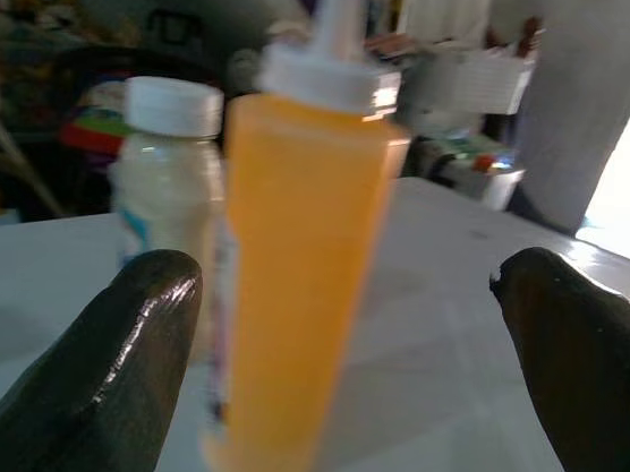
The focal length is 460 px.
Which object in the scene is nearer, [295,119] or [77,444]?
[77,444]

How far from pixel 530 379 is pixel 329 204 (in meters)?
0.072

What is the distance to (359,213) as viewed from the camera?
0.456 ft

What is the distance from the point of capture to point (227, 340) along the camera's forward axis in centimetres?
16.3

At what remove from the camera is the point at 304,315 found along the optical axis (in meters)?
0.153

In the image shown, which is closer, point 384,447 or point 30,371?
point 30,371

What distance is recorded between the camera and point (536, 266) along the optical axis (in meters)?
0.087

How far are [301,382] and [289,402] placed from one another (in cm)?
1.1

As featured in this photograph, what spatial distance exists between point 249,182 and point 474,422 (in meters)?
0.191

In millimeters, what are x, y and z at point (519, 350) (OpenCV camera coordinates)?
(41, 23, 92)

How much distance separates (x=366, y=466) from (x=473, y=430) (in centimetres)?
6.7

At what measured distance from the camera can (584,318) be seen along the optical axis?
72mm

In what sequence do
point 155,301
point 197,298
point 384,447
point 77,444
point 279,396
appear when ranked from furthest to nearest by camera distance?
point 384,447 → point 279,396 → point 197,298 → point 155,301 → point 77,444

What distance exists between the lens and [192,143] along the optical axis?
20.6cm

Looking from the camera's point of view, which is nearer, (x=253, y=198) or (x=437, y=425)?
(x=253, y=198)

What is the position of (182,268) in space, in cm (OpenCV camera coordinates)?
(-2.5, 0.6, 8.7)

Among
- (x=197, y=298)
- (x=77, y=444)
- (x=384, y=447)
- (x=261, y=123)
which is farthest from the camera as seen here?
(x=384, y=447)

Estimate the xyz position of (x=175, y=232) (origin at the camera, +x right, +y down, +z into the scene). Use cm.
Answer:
(-6.3, -0.1, 20.6)

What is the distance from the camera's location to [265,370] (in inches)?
6.40

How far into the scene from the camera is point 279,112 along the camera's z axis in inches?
5.17

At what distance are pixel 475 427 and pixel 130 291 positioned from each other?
0.224 meters

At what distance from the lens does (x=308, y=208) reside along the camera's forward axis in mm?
136

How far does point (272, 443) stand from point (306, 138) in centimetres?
12.1
